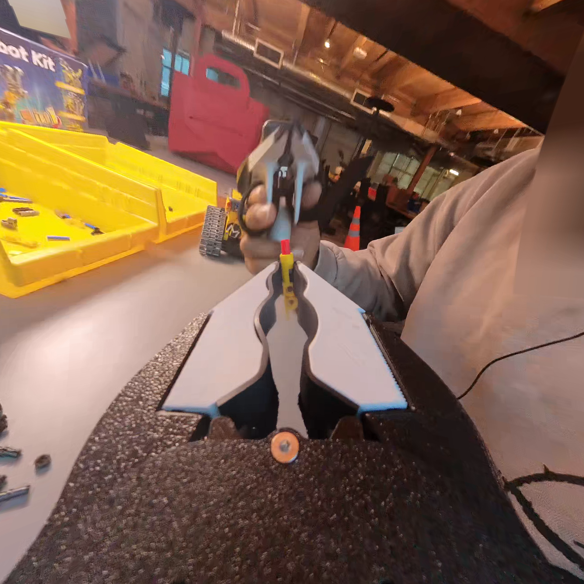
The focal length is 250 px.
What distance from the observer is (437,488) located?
0.152 feet

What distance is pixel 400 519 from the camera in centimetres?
4.3

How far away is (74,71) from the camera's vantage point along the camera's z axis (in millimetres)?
461

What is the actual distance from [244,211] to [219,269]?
234 mm

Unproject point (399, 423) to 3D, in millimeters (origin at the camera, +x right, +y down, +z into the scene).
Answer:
(27, 33, 61)

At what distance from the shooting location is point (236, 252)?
50.1 cm

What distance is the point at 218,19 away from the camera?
475.7 cm

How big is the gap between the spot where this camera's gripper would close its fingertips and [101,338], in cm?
22.5

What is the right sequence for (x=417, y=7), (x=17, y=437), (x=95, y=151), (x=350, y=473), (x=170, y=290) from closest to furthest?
(x=350, y=473), (x=17, y=437), (x=170, y=290), (x=95, y=151), (x=417, y=7)

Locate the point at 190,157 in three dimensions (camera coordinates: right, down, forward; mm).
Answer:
(-392, -519, 945)

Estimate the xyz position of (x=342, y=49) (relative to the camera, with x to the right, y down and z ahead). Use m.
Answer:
(1.018, -4.839, 4.894)

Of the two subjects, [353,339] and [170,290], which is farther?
[170,290]

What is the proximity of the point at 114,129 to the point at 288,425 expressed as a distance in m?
1.109

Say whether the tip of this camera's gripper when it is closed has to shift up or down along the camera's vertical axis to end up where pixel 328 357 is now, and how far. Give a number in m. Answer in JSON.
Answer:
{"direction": "down", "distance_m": 0.035}

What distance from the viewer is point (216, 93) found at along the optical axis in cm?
84.1

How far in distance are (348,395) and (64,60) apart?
2.372ft

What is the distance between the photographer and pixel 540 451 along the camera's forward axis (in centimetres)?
16.8

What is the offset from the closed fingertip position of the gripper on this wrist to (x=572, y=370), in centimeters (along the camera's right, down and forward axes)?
(19.4, 6.9, 1.7)

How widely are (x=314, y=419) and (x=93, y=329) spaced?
0.244 m

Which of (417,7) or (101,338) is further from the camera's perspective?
(417,7)

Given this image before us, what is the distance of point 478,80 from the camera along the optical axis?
3.205 m

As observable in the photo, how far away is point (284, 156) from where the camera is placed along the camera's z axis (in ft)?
0.833

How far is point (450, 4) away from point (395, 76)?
7.935ft

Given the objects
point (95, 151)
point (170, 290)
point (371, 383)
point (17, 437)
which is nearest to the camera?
point (371, 383)

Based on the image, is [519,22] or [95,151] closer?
[95,151]

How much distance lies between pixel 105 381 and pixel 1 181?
451 mm

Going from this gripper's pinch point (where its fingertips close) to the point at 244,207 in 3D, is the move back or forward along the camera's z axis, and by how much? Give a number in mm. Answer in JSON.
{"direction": "forward", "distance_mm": 82}
